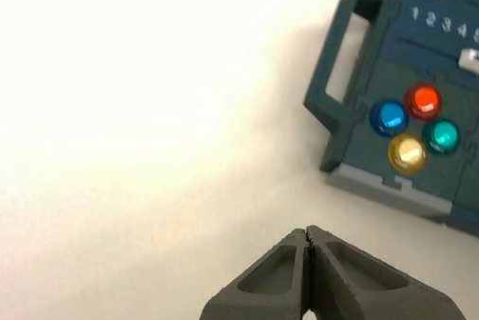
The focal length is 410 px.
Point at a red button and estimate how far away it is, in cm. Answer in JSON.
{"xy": [421, 99], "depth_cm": 34.2}
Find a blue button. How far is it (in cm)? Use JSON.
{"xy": [388, 113], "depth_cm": 33.8}
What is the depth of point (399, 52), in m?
0.355
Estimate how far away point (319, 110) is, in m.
0.352
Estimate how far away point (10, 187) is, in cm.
41.0
